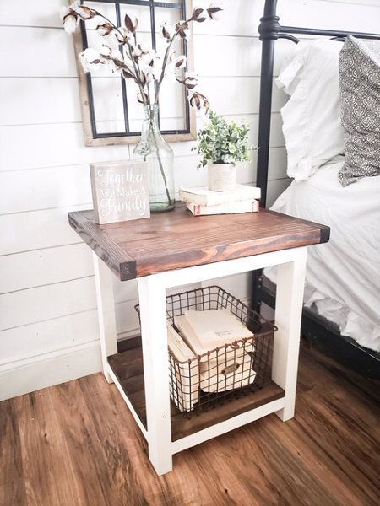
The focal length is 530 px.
### Give your best guess for how wide the wire basket is. Answer in metres.
About 0.31 m

### Roughly how long would you say the clear glass bottle vase at pixel <156, 162> is, in metres?
About 0.29 m

### Determine the physical width of the clear glass bottle vase at pixel <156, 162>. Answer in metres.
About 0.11 m

### Need the white book at pixel <182, 372>'s length. Answer in metres.
About 0.23 m

